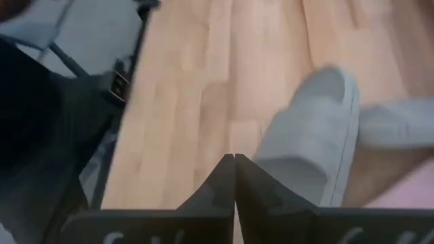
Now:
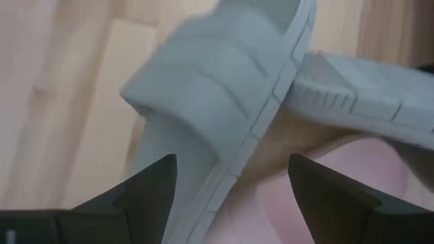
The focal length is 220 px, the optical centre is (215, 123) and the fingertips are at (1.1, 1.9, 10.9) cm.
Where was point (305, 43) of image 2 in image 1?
[357, 103]
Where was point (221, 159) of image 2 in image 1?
[329, 177]
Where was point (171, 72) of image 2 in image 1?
[286, 138]
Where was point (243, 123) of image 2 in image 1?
[335, 155]
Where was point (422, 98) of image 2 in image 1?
out of view
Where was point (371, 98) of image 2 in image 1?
[419, 124]
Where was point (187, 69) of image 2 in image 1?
[295, 133]
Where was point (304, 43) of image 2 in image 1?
[357, 104]
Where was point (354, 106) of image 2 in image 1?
[409, 131]
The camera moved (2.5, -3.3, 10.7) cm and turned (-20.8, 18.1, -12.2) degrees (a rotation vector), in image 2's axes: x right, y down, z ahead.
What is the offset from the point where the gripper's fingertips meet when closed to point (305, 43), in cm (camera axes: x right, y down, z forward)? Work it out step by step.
Same point in image 1: (357, 103)
Lens distortion: small
Without the rotation = (357, 103) rotated by (20.8, -18.1, 12.2) degrees = (288, 48)
Disparity in x = 288 - 305 = -17 px
Pixels from centre = 288 - 215 = 73 px
Depth = (focal length · move right - pixels from centre · move ahead) / disparity = (220 · 2.5 - 73 · 10.7) / (-17) = (550 - 781.1) / (-17) = -231.1 / (-17) = 13.6 cm
Right of the camera = (x - centre x) · depth / focal length = (305 - 215) · 13.6 / 220 = 5.6 cm
Down from the camera = (y - centre y) · depth / focal length = (43 - 123) · 13.6 / 220 = -4.9 cm
Offset = (right, down, depth) - fingertips = (5.6, -4.9, 13.6) - (1.1, 1.9, 10.9) = (4.5, -6.8, 2.7) cm
Is that point where the fingertips would close? no
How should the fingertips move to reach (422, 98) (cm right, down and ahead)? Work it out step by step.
Same point in image 1: out of view, so can't triangulate
Estimated depth ≈ 13.9 cm
Right of the camera = (x - centre x) · depth / focal length = (422 - 215) · 13.9 / 220 = 13.1 cm
Down from the camera = (y - centre y) · depth / focal length = (98 - 123) · 13.9 / 220 = -1.6 cm
Offset = (right, down, depth) - fingertips = (13.1, -1.6, 13.9) - (1.1, 1.9, 10.9) = (12.0, -3.5, 3.0) cm
Is that point where the fingertips would close? no
